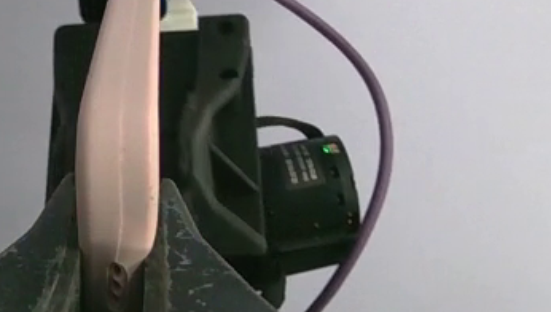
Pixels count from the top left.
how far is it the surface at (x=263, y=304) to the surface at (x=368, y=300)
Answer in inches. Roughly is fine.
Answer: 32
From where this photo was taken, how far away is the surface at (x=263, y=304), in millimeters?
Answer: 82
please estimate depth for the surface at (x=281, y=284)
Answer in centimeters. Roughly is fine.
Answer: 40
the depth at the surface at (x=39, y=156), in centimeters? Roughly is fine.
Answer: 80
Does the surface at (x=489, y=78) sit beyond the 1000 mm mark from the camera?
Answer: no
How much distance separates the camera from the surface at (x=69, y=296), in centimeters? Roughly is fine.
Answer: 8
